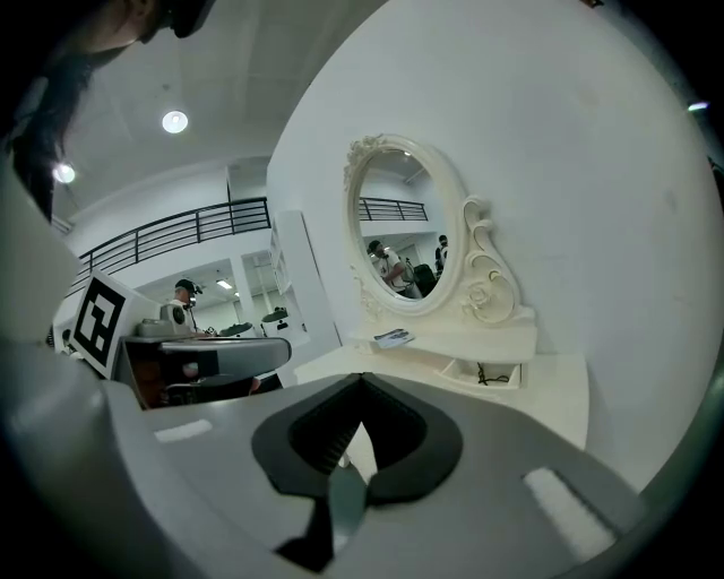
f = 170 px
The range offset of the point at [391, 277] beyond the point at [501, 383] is 0.4m.
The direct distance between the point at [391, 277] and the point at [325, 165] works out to 0.8m.
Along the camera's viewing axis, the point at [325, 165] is 0.9m out.
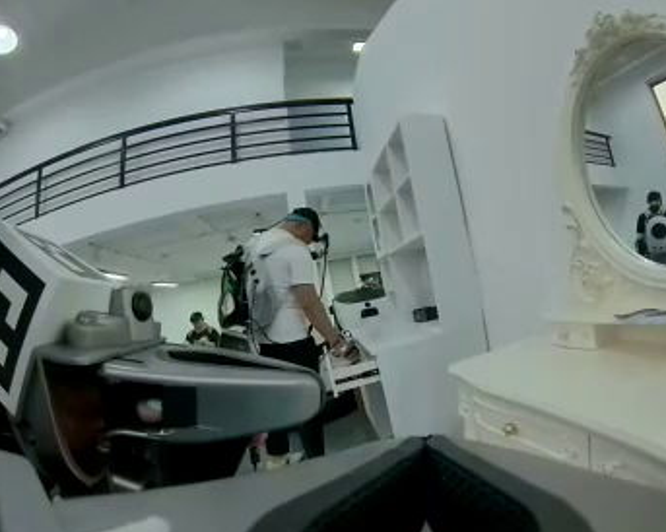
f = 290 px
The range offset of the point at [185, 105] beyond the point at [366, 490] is 3.9m.
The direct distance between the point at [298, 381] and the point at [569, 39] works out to 1.1m.
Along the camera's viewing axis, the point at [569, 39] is 0.6m out.
